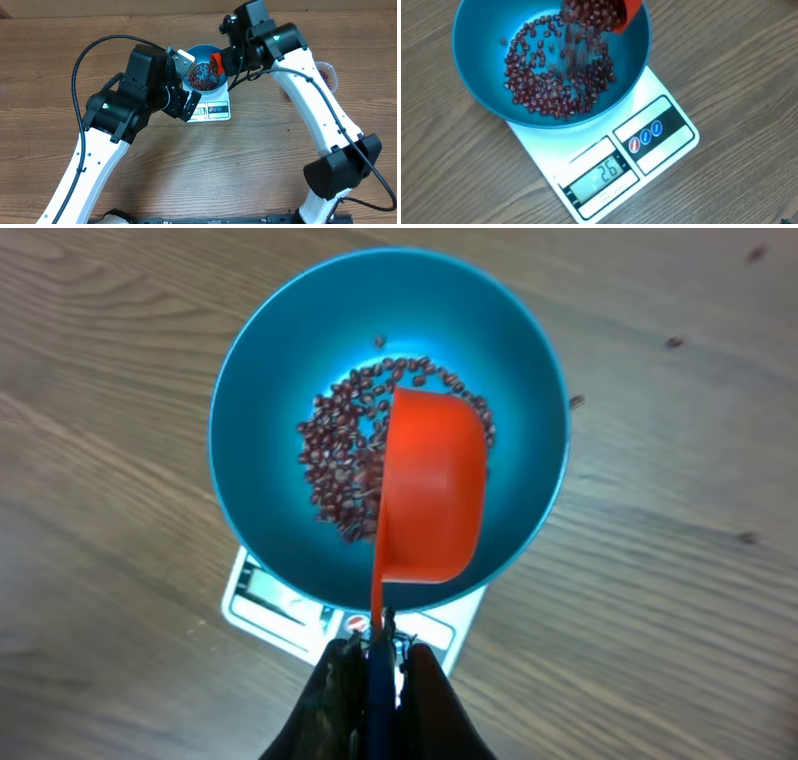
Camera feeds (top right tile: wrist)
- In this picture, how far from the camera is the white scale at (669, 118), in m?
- 0.373 meters.
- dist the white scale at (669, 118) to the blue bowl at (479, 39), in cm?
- 19.9 centimeters.
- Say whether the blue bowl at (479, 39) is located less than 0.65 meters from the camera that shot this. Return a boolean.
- True
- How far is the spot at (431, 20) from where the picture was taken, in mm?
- 421 millimeters.
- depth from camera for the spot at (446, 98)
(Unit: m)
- 0.395 meters.
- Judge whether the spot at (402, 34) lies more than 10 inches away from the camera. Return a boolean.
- True
